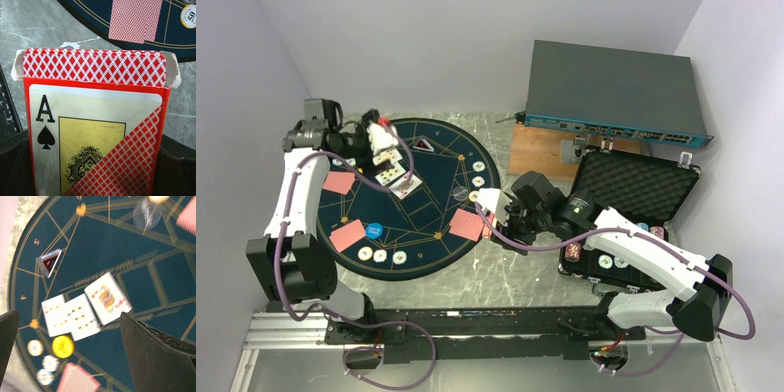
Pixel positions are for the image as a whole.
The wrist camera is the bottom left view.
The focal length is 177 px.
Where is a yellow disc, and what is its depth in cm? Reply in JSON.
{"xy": [63, 346], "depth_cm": 41.0}
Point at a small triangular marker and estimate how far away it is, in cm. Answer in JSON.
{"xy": [49, 261], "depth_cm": 40.3}
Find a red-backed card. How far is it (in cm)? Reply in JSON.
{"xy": [76, 380], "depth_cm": 39.8}
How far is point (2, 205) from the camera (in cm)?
45.4
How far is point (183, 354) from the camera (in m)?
0.07
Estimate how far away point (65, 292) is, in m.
0.41
